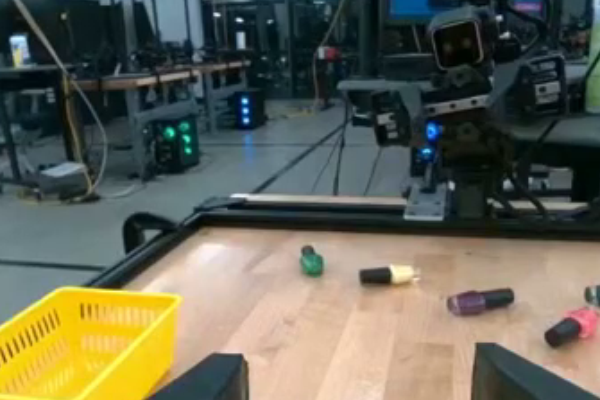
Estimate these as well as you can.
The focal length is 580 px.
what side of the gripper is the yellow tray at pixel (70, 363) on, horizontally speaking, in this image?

left

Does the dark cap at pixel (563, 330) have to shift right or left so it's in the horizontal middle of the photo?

left

